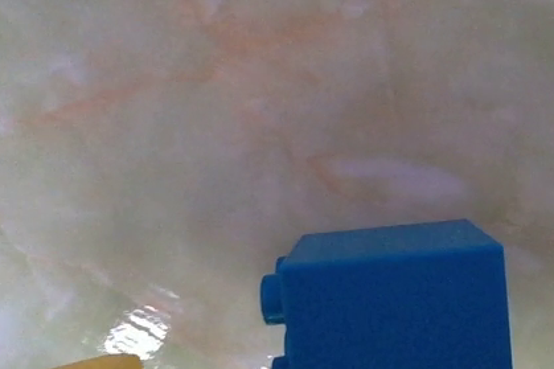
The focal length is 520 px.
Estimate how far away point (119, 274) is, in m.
0.121
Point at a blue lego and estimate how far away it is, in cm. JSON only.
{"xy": [395, 327], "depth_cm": 8.8}
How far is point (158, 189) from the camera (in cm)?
11.9
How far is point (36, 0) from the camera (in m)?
0.116
